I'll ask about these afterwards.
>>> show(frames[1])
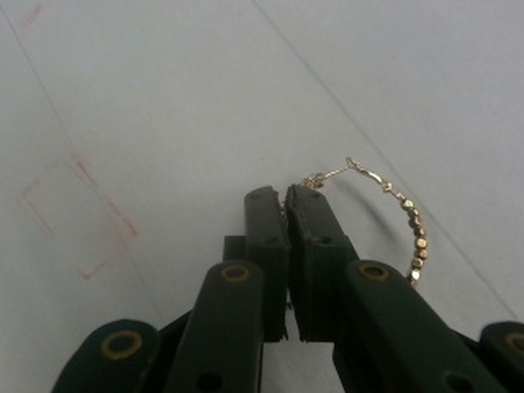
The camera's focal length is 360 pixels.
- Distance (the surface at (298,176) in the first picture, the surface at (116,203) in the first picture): 6.6 cm
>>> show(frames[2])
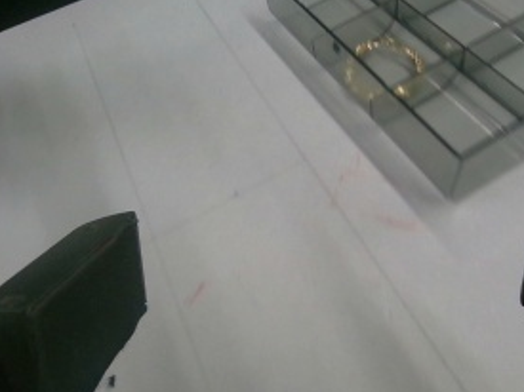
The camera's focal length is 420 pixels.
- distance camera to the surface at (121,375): 19.1 cm
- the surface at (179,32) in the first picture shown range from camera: 14.6 cm
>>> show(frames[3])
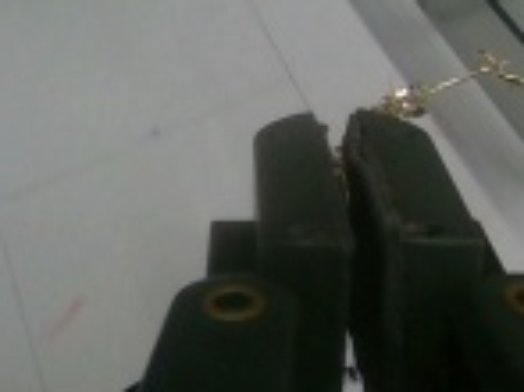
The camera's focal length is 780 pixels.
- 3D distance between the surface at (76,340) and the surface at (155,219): 3.7 cm
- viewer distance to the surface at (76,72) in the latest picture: 23.6 cm
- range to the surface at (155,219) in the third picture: 21.3 cm
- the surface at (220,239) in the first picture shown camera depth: 12.2 cm
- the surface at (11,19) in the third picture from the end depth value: 15.2 cm
